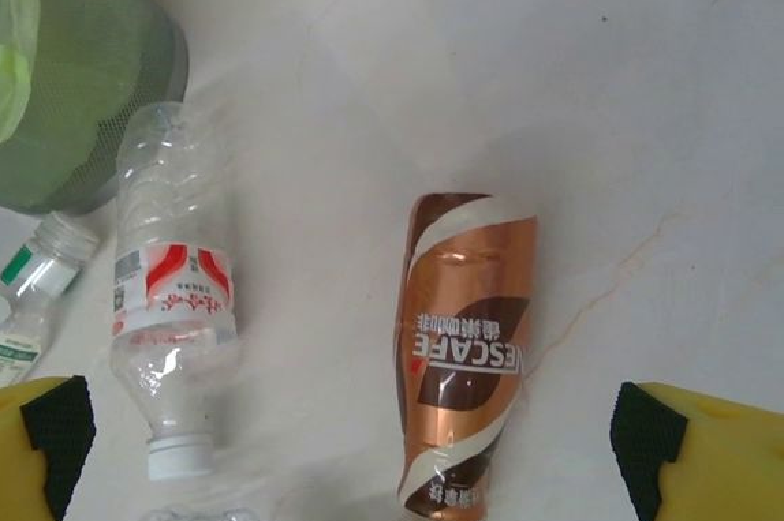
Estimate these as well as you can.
<question>Someone named the side of the brown Nescafe bottle at pixel x=466, y=281 that the white cap at pixel x=185, y=456 is on and got it right. Which side did they name, left or right?</question>
<answer>left</answer>
<question>If this photo were turned upside down, would the white cap at pixel x=185, y=456 show up to the right or left of the brown Nescafe bottle at pixel x=466, y=281?</question>
<answer>right</answer>
